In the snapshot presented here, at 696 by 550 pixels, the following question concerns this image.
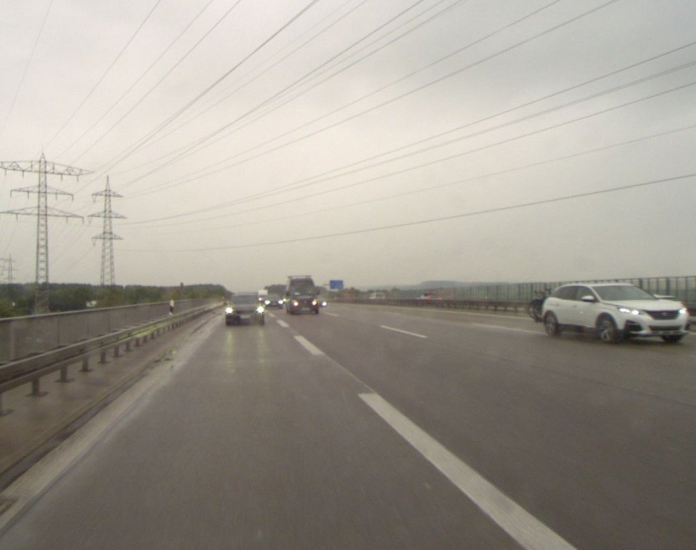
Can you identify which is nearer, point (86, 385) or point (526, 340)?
point (86, 385)

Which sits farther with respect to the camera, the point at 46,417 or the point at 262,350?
the point at 262,350

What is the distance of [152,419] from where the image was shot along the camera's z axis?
24.8 ft

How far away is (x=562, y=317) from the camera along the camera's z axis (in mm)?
18616

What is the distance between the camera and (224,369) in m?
12.3

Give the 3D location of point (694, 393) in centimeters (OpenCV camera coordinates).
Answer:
(471, 168, 934)

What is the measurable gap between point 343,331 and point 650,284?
41.9 m

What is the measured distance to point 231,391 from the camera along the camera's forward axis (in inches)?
384

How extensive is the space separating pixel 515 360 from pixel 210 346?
8.95 m

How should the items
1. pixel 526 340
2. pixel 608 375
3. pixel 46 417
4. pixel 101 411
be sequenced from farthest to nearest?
pixel 526 340
pixel 608 375
pixel 101 411
pixel 46 417

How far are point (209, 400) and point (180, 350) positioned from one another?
25.5ft

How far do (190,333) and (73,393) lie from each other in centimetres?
1341

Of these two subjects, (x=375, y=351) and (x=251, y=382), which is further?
(x=375, y=351)

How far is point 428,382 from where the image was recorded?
10336mm

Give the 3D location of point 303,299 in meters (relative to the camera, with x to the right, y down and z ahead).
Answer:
(-3.56, 1.72, 42.53)

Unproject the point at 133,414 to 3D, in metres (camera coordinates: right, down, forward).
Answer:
(-3.03, 1.94, 7.87)

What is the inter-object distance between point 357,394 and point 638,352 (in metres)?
8.52

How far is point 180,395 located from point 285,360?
4.38 m

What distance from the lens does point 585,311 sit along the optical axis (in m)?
18.4

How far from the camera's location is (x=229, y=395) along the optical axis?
9.34m

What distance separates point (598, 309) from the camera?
60.0 feet

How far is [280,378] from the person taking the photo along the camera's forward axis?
10.6 metres

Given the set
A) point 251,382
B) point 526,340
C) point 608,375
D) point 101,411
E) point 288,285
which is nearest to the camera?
point 101,411
